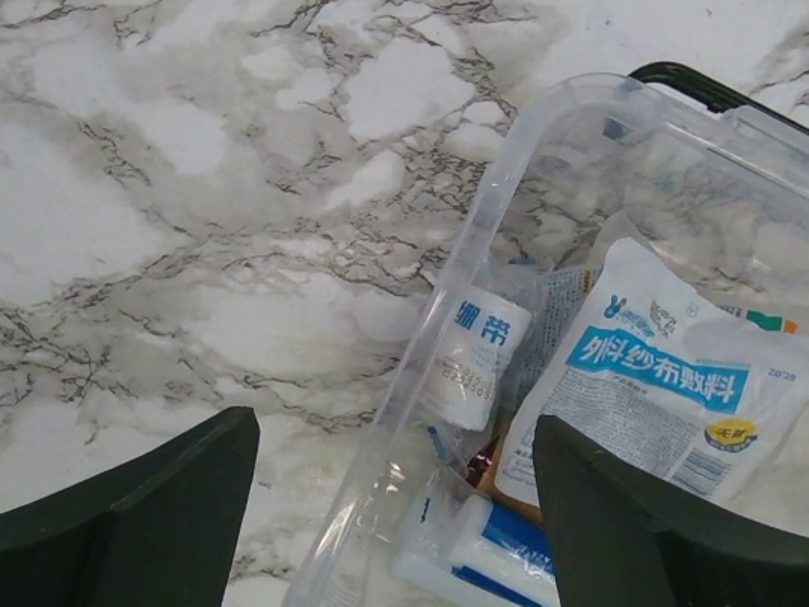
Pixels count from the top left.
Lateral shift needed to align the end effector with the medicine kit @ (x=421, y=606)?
1.0 centimeters to the right

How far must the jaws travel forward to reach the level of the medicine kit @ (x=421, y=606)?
1.7 centimeters

